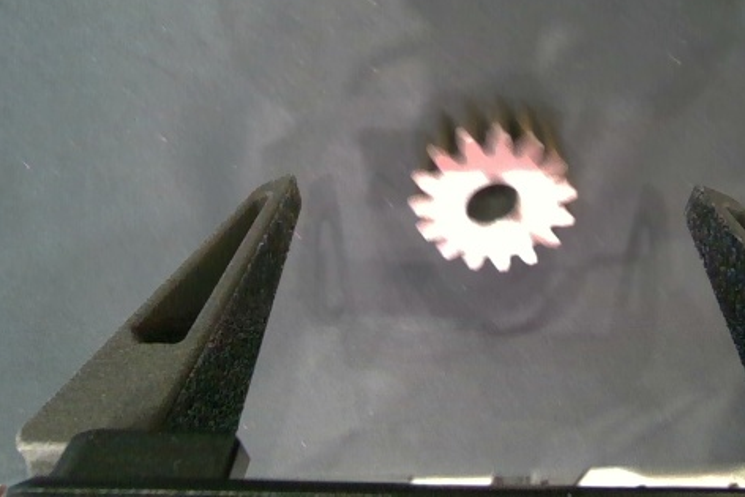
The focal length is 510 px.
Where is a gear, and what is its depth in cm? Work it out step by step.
Location: (499, 191)
Edge pixels: (417, 227), (566, 166)
Span in the image = sqrt((566 - 417)**2 + (227 - 166)**2) = 161 px
True span ~ 4.1 cm
Depth = focal length * true span / span in the image = 510 * 4.1 / 161 = 13.0 cm
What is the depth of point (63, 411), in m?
0.064
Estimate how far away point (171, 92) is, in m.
0.141
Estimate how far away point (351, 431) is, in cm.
22.7
